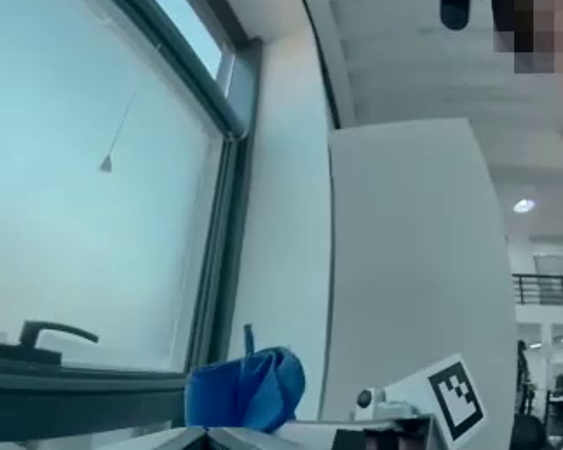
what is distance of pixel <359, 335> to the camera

58.7 cm

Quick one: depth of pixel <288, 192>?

83.5 cm

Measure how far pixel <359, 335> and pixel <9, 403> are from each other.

67.4 cm

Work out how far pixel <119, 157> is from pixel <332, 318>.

59.7 cm

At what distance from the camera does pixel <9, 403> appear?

15.8 cm

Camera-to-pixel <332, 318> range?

62.4 cm

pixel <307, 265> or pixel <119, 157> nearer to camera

Pixel <119, 157>

